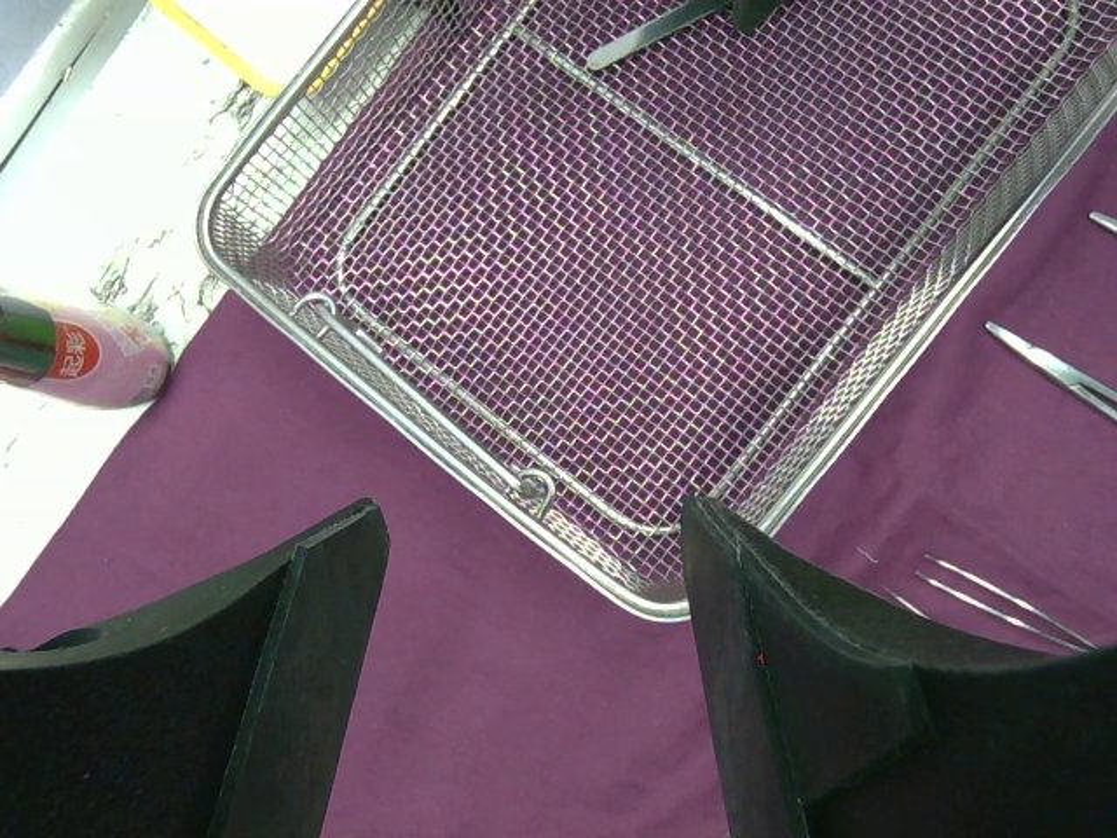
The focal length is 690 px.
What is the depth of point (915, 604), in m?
0.289
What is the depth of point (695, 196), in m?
0.311
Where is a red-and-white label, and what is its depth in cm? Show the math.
Pixel: (79, 350)
Edges: (71, 380), (80, 327)
Size in pixels = √((80 - 71)² + (380 - 327)²) = 54 px
Physical size ≈ 2.3 cm
Depth = focal length × physical size / size in pixels = 690 × 2.3 / 54 = 29.4 cm
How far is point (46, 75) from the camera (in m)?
0.361
